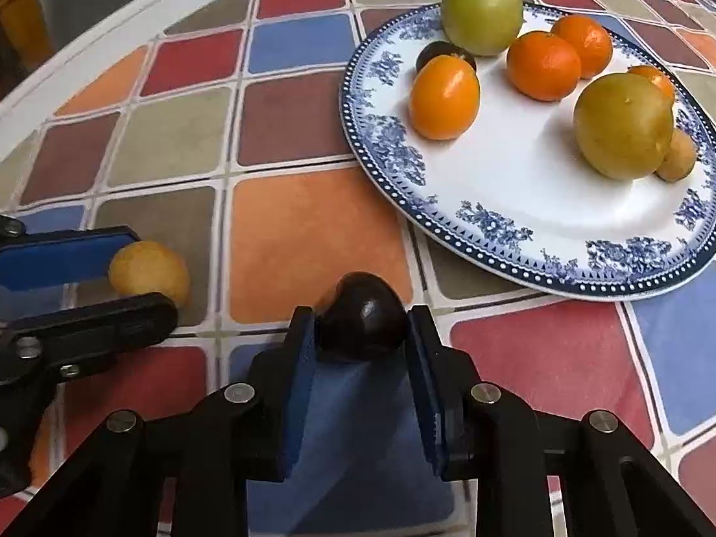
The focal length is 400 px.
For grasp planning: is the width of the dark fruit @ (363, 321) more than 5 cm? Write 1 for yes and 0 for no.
0
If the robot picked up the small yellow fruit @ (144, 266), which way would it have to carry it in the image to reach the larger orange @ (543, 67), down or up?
Up.
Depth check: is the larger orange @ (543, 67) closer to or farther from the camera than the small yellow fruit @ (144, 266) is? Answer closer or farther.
Farther.
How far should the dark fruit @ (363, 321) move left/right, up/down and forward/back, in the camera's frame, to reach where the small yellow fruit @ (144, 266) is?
Left by 6.6 cm, up by 1.3 cm and forward by 0.2 cm.
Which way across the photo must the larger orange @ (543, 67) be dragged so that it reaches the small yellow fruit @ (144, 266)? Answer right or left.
Left.
